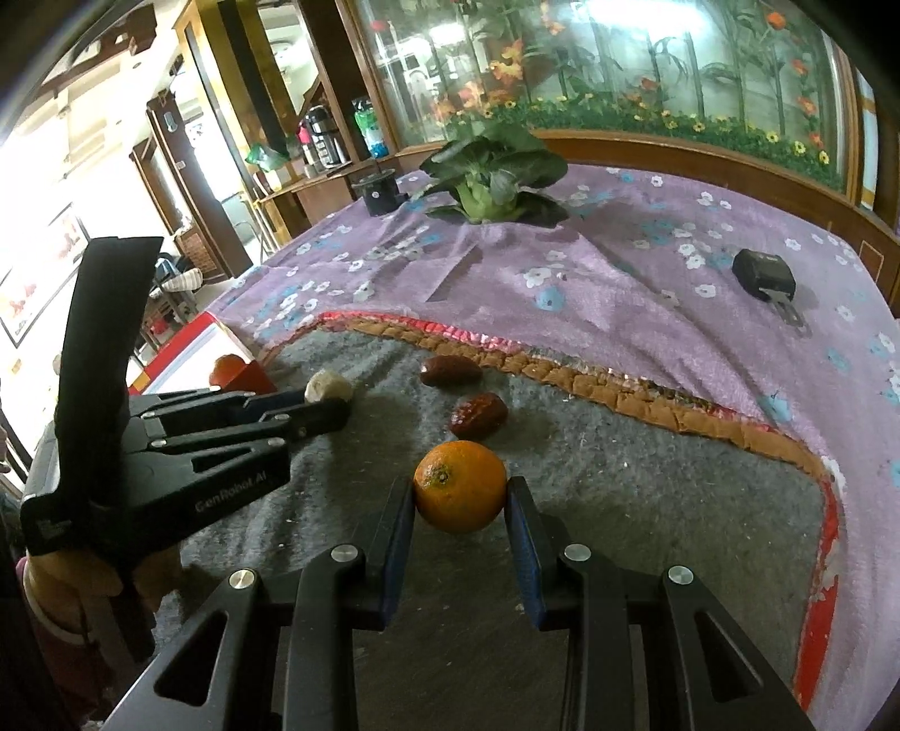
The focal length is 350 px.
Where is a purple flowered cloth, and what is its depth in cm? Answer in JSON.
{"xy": [633, 288], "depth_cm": 19.6}
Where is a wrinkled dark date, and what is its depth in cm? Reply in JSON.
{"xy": [482, 415], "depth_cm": 16.1}
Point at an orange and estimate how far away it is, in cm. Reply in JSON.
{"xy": [460, 478], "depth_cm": 10.9}
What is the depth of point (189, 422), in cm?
14.4
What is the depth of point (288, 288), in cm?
37.3
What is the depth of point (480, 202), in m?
0.31
